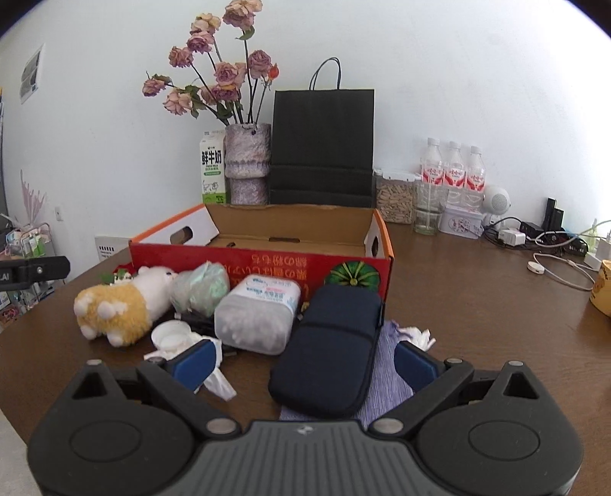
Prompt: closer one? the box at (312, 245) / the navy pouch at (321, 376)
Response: the navy pouch

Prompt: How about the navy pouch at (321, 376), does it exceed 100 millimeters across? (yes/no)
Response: no

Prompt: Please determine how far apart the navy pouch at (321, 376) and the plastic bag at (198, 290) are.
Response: 149 millimeters

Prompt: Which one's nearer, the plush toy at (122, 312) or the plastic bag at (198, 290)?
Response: the plush toy

